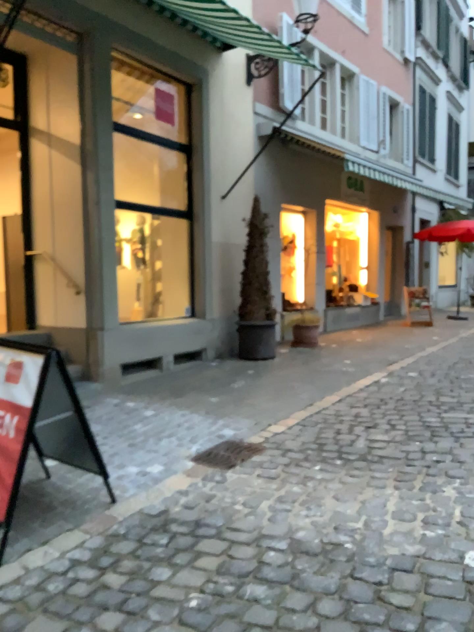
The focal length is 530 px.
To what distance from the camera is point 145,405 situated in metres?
4.99

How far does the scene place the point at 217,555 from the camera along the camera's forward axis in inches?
97.6

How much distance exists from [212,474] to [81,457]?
0.87m

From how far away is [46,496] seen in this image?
3191mm

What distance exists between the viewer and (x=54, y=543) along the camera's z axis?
2.71 meters

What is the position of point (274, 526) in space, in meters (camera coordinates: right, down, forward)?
(0.20, 1.11, 2.73)

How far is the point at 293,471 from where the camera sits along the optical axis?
3486 millimetres

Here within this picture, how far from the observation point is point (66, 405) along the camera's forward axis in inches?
157

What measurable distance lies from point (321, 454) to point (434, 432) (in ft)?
3.14

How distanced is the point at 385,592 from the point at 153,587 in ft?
3.15

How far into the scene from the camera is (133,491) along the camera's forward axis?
3254mm

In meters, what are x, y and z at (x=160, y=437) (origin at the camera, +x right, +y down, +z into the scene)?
(-0.59, 1.00, 4.17)

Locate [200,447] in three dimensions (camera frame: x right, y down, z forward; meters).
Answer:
(-0.27, 1.03, 3.97)

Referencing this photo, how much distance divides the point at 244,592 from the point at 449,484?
155 cm

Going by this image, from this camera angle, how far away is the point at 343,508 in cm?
289

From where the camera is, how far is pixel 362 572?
223 cm
